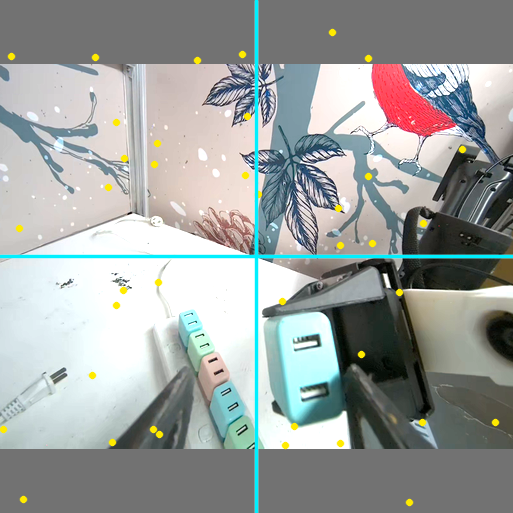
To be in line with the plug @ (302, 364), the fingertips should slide 1.5 cm right.
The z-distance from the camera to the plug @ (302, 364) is 9.1 cm.
